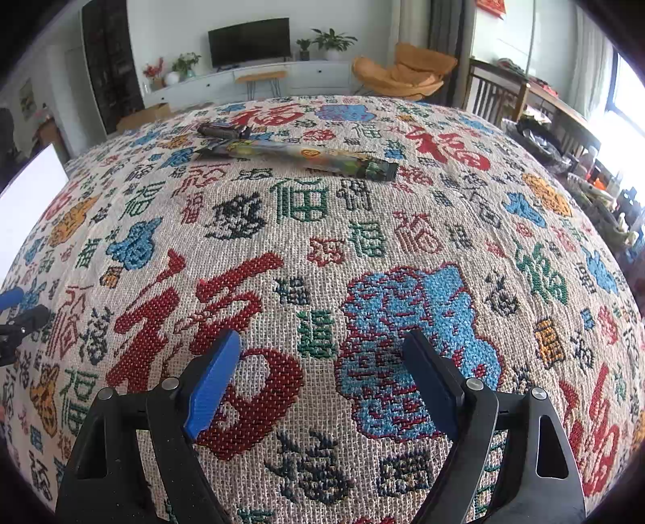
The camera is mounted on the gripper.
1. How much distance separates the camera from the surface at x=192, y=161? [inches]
About 9 inches.
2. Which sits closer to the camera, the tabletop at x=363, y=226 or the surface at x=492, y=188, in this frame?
The nearer one is the tabletop at x=363, y=226.
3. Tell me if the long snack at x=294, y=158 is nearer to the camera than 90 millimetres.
No.
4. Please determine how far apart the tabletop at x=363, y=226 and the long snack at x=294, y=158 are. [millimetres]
About 94 millimetres, straight-line.
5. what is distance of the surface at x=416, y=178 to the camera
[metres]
0.20 metres.
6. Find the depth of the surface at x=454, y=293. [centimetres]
About 13 centimetres.
